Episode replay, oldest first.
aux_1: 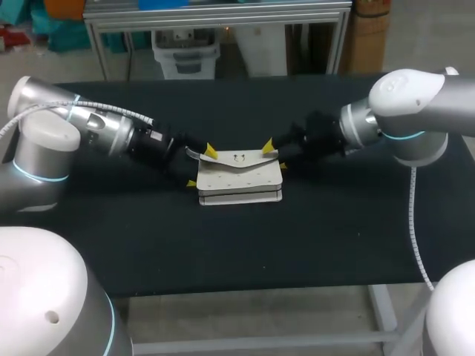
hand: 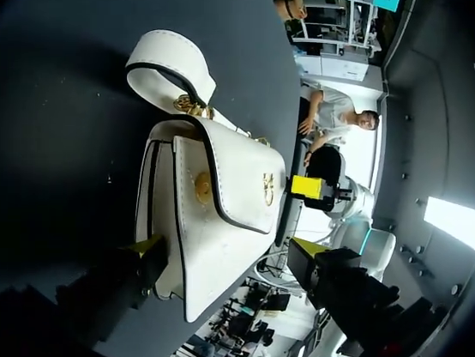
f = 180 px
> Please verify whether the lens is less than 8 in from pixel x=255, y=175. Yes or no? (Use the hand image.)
yes
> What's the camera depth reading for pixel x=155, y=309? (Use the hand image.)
5.3 in
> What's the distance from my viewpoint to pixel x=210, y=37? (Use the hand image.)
5.2 in
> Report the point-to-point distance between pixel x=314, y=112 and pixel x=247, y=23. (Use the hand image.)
51.6 in
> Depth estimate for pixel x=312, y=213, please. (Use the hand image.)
176.0 in
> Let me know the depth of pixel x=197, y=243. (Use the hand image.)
3.5 in
